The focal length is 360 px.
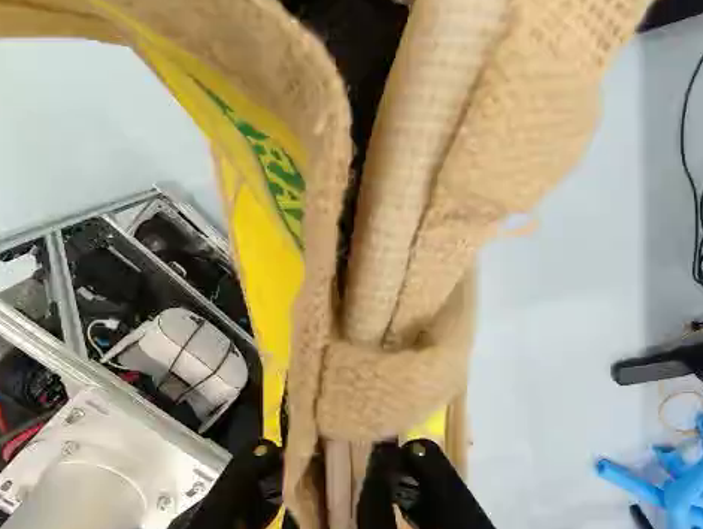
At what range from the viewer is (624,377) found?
1.014 meters

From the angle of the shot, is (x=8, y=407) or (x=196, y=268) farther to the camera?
(x=196, y=268)

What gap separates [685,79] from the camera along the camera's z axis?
788 mm

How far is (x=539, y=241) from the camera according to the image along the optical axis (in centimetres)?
90.3

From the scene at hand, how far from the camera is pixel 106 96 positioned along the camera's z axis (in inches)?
29.99

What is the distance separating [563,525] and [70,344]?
172.1 centimetres

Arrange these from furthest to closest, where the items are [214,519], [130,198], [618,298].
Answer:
[618,298], [130,198], [214,519]

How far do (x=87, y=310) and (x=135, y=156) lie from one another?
43.2 cm

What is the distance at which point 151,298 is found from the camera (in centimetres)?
55.9

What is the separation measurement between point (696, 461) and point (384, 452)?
5.399ft

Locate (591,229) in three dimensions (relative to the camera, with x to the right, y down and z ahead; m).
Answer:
(0.582, -0.083, 0.895)

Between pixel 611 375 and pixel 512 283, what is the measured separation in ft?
1.509

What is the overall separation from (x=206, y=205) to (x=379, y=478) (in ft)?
2.775

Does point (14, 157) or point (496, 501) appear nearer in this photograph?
point (14, 157)

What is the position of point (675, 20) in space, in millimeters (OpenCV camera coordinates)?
(608, -457, 711)

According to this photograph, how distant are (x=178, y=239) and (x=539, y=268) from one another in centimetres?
86.7

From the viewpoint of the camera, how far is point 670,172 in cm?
85.2

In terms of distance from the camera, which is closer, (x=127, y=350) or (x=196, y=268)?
(x=127, y=350)

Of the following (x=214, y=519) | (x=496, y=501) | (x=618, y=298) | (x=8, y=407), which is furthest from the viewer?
(x=496, y=501)

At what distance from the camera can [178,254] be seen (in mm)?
748

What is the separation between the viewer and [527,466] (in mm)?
1175

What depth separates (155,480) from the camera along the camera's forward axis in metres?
0.379

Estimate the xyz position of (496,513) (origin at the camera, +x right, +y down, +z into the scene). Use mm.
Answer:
(540, 925, 1258)
